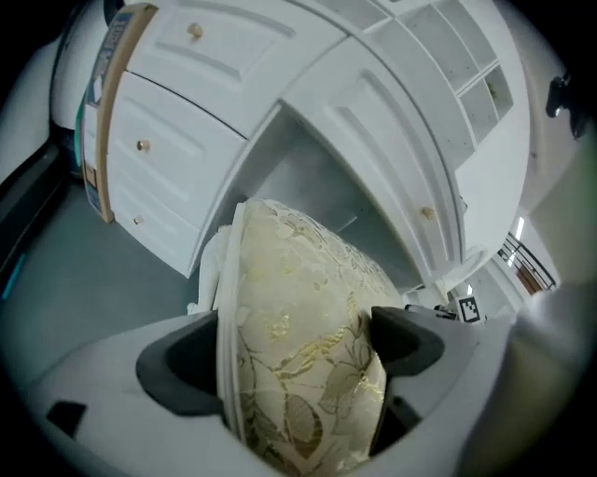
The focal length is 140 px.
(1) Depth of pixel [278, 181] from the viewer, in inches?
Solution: 31.7 in
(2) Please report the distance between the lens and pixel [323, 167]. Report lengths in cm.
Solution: 73.4 cm
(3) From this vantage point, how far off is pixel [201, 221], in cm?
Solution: 27.5 cm
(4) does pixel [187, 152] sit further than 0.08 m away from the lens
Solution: yes
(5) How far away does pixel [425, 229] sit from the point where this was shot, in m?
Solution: 0.243 m
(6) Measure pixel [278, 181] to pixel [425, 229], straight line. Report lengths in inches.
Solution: 30.0 in
